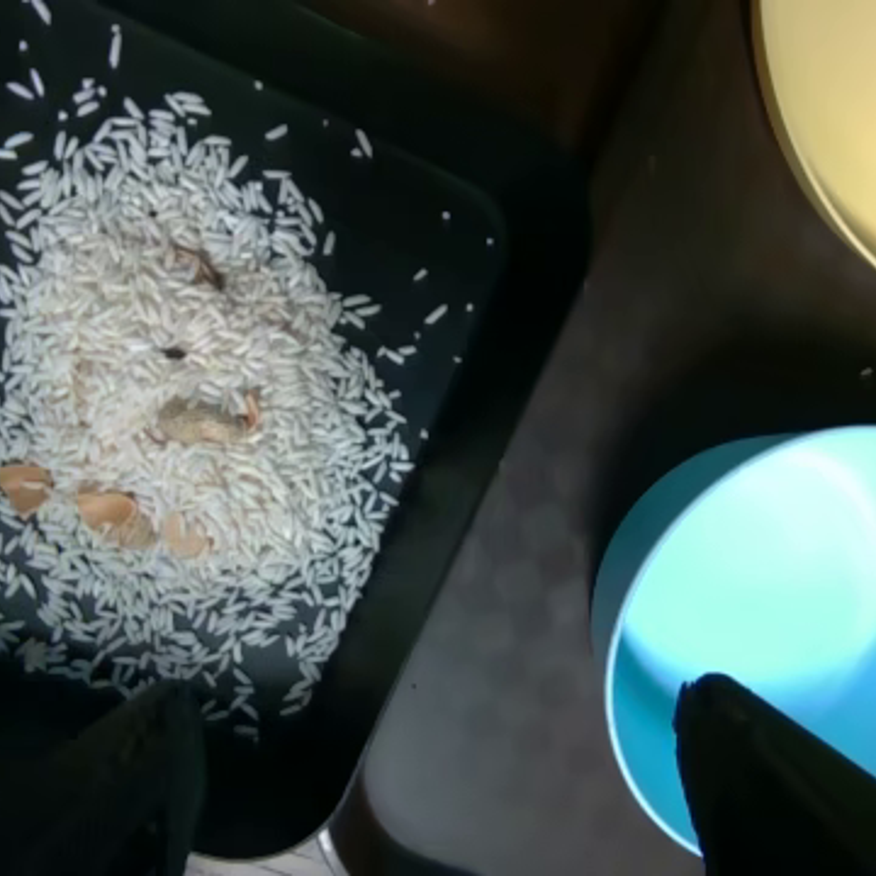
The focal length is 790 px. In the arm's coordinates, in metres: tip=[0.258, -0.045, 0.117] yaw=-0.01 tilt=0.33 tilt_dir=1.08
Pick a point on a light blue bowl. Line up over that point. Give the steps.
Light blue bowl: pixel (826, 568)
Where the gripper would land: (359, 487)
Offset right in the picture ≈ 0.140 m
Offset up in the picture ≈ -0.027 m
Picture right, in the arm's axes = (cos(yaw), sin(yaw)) = (cos(-0.01), sin(-0.01)) = (1.000, -0.010)
Picture up, in the arm's axes = (-sin(yaw), cos(yaw)) = (0.010, 1.000)
Move = offset right · picture right + offset up · picture up = 0.140 · (1.000, -0.010) + (-0.027) · (0.010, 1.000) = (0.140, -0.028) m
Target = tip + move = (0.258, -0.045) + (0.140, -0.028) = (0.398, -0.073) m
Length of the move = √(0.140² + (-0.028)²) = 0.143 m
Lined up already (within 0.02 m)? 0.143 ≥ 0.02, so no
